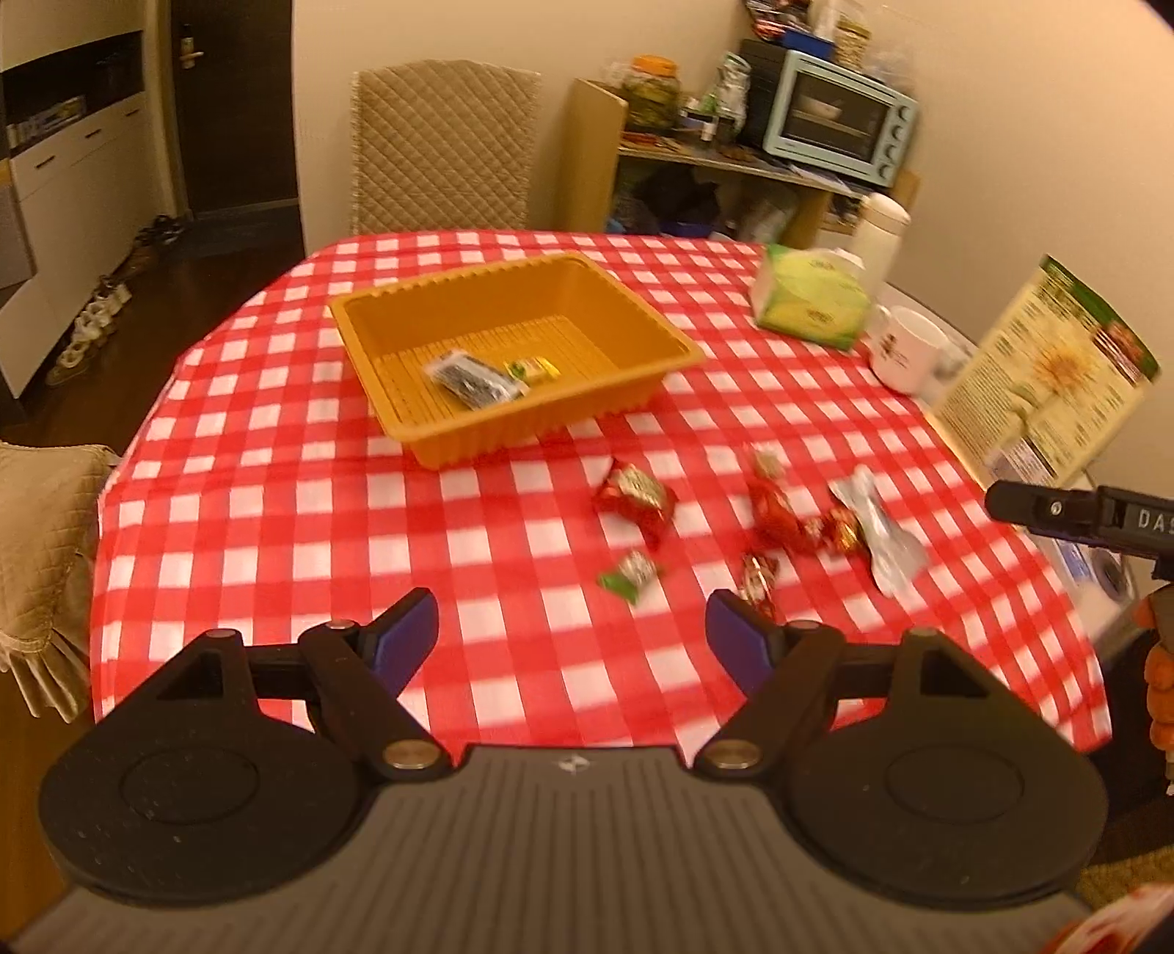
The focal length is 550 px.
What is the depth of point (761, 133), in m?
1.133
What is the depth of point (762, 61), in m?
1.043
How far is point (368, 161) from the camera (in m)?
1.040
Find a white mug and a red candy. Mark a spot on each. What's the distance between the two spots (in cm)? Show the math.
White mug: at (907, 346), depth ≈ 53.9 cm
Red candy: at (633, 494), depth ≈ 37.8 cm
Gap in the image plane ≈ 37.9 cm
Depth gap = 53.9 − 37.8 = 16.1 cm
Distance = √(gap in the image plane² + depth gap²) = √(37.9² + 16.1²) = 41.2 cm
